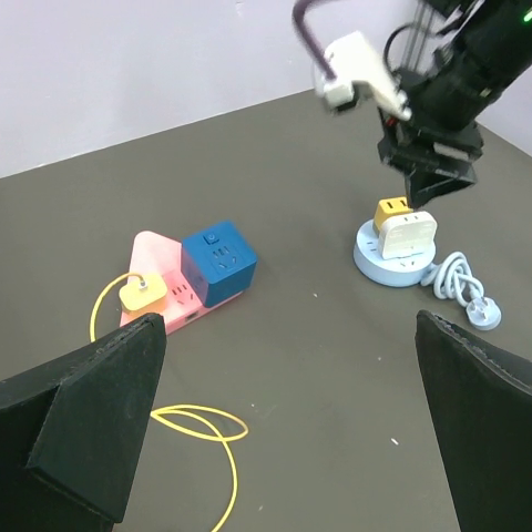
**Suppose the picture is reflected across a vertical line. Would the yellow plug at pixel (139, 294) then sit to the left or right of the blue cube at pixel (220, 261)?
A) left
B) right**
B) right

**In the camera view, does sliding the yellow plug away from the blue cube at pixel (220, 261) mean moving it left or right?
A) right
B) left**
B) left

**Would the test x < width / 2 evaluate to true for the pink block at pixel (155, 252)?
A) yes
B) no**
A) yes

